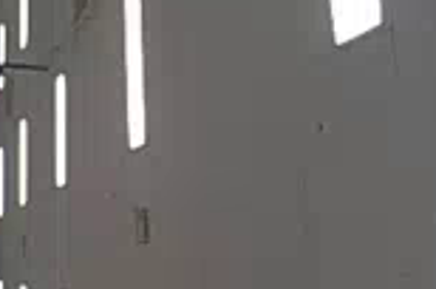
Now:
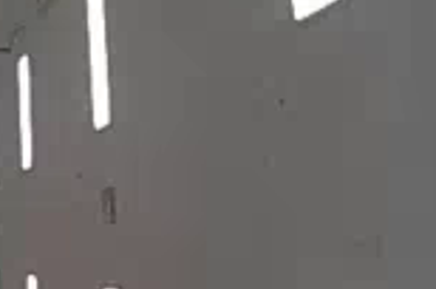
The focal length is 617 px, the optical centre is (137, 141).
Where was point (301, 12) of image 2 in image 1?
[342, 37]
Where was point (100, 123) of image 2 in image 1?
[135, 143]
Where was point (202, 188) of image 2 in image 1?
[237, 212]
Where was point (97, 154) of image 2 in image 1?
[131, 174]
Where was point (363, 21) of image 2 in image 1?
[409, 47]
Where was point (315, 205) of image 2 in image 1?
[354, 233]
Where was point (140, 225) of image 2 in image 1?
[173, 247]
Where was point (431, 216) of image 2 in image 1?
out of view
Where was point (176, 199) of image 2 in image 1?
[211, 222]
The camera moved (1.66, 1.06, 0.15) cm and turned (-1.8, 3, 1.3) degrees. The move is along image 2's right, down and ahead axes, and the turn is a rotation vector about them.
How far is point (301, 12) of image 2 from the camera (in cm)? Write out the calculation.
In image 1: (342, 37)
Lens distortion: small
With the camera's turn undone = (342, 37) rotated by (1.8, -3, -1.3) degrees = (305, 15)
Parallax in x = 305 - 301 = 4 px, too small to triangulate
Depth ≈ 243.9 cm
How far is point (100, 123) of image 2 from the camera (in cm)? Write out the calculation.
In image 1: (135, 143)
Lens distortion: small
With the camera's turn undone = (135, 143) rotated by (1.8, -3, -1.3) degrees = (102, 124)
Parallax in x = 102 - 100 = 2 px, too small to triangulate
Depth ≈ 459.4 cm
